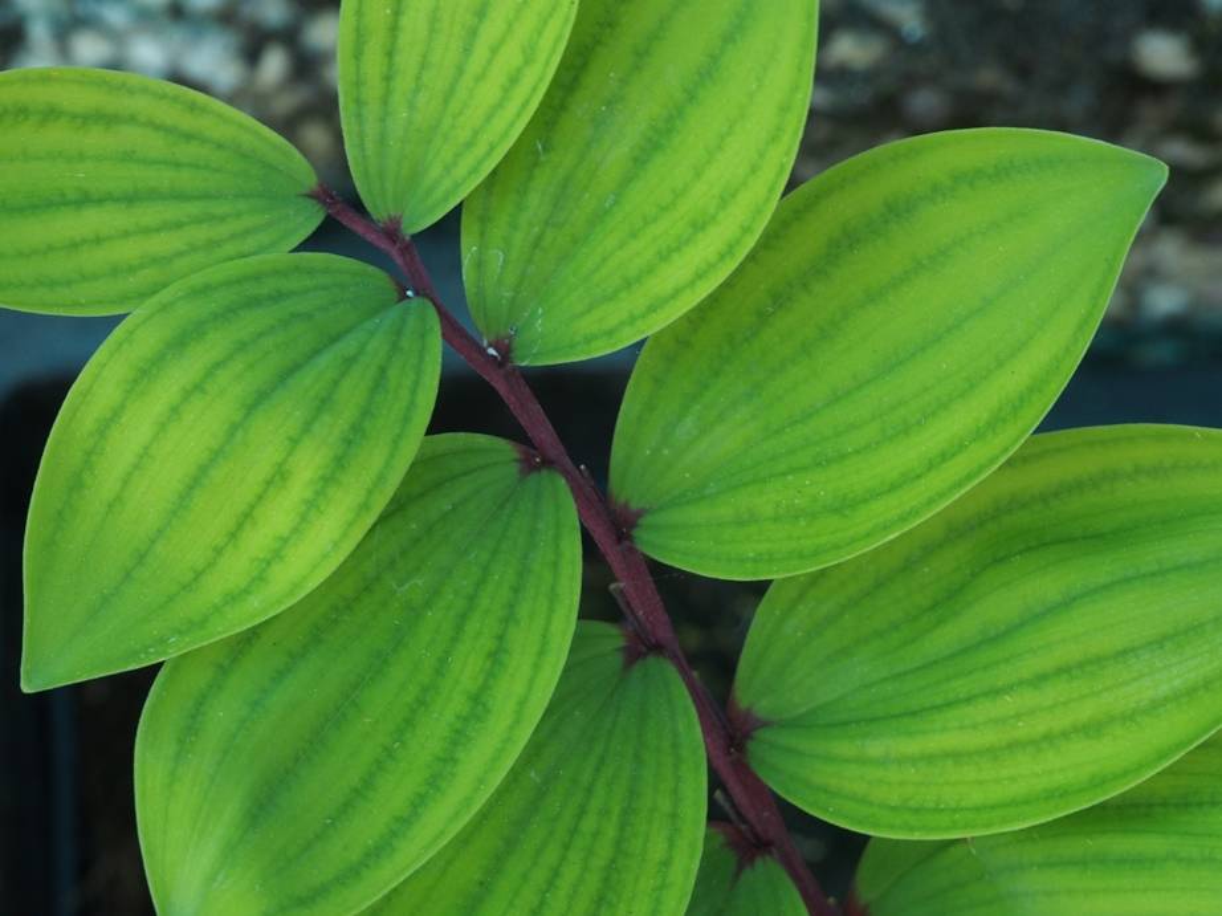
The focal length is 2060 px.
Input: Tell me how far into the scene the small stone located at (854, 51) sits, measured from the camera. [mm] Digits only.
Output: 448
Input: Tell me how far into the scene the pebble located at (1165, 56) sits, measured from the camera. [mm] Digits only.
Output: 437
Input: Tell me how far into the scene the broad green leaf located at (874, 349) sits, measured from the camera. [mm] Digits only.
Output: 281
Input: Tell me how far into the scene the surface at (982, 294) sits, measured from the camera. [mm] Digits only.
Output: 277
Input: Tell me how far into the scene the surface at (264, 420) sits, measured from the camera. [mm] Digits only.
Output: 276
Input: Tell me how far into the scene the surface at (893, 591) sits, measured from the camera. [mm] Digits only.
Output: 296
